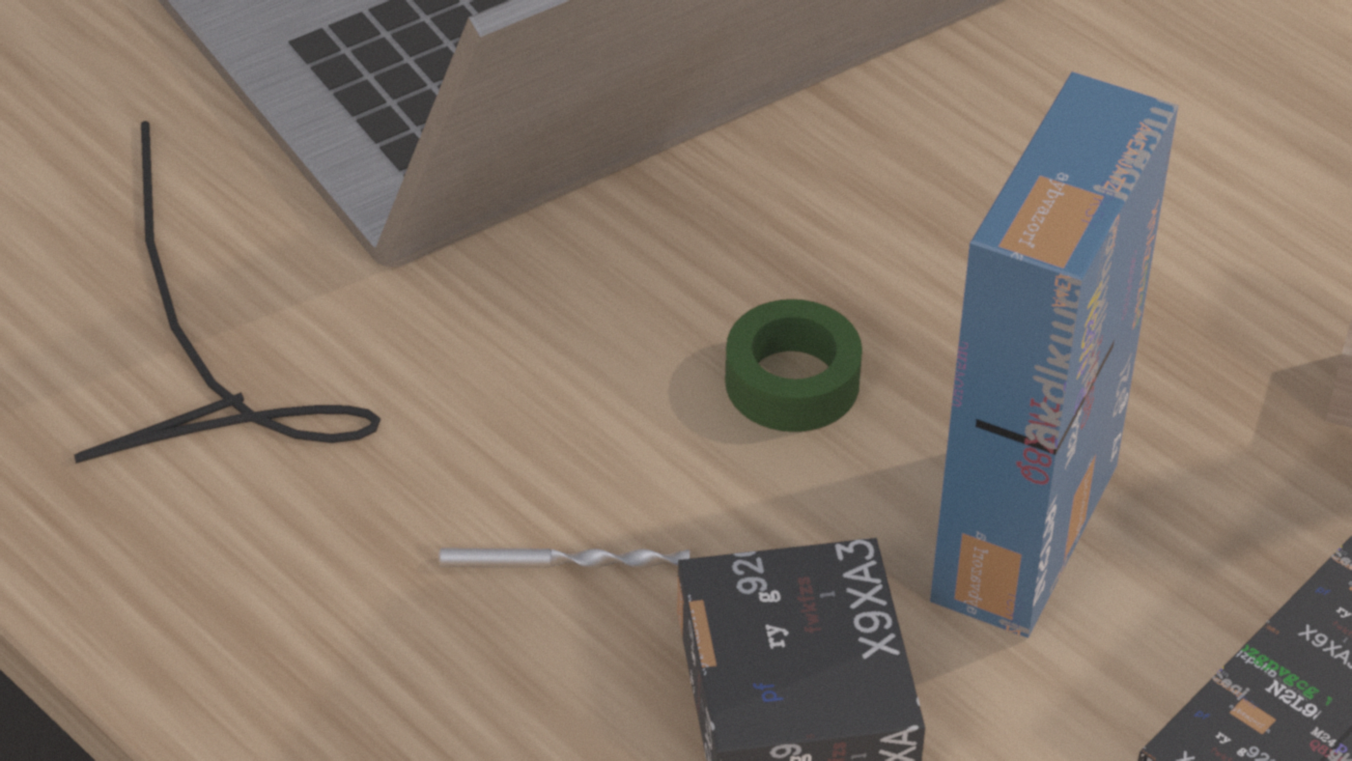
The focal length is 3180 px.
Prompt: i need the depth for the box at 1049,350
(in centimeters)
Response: 102.1 centimeters, roughly.

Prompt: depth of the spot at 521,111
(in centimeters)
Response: It's about 115.6 centimeters away.

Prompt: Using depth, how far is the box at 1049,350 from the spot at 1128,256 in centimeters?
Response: approx 5.6 centimeters

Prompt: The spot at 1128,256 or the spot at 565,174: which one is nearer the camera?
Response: The spot at 1128,256 is nearer the lens.

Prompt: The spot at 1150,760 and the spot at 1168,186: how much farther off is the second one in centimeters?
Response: The spot at 1168,186 is farther by 22.3 centimeters.

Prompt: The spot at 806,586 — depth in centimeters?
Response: It's about 110.1 centimeters away.

